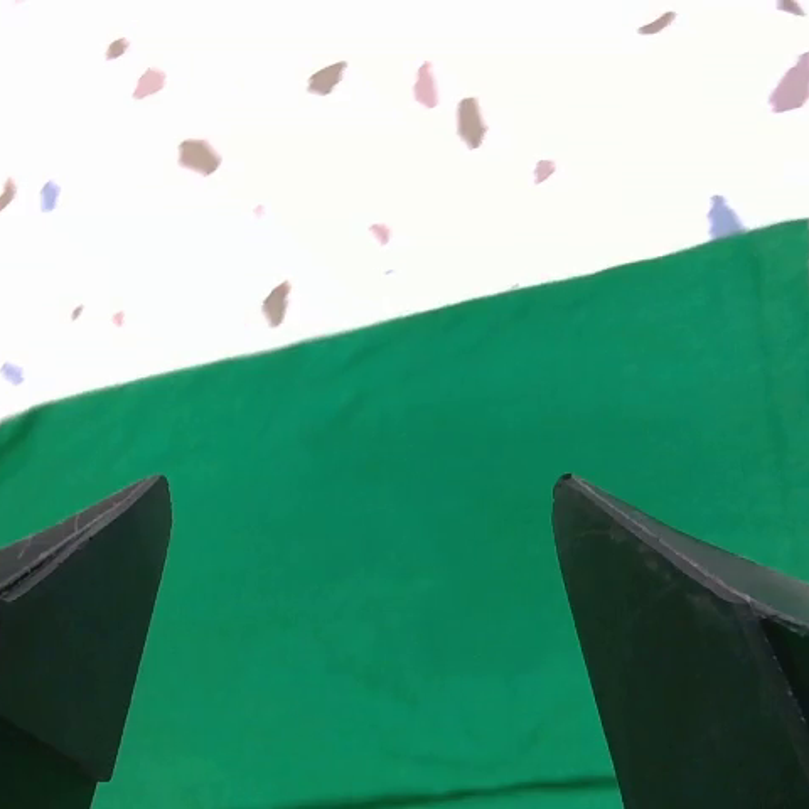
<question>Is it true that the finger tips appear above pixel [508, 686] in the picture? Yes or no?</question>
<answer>Yes</answer>
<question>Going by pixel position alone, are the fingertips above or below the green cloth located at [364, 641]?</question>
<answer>Above</answer>
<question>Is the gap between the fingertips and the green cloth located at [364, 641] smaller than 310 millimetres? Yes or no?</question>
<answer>Yes</answer>
